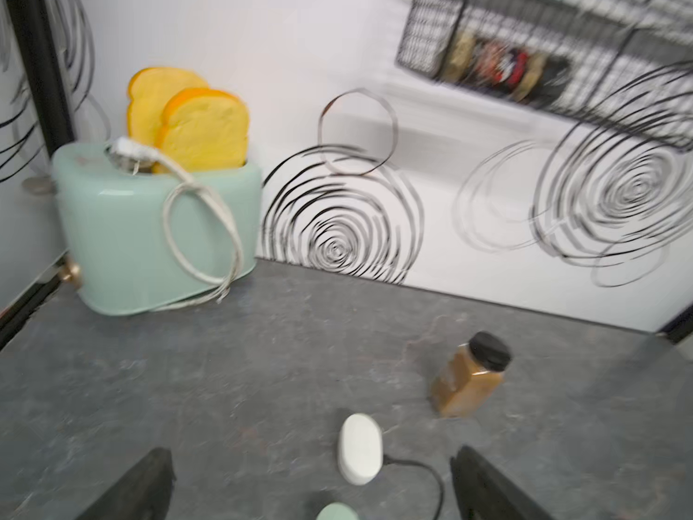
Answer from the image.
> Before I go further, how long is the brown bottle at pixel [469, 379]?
109 millimetres.
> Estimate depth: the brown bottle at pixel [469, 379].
343 millimetres.
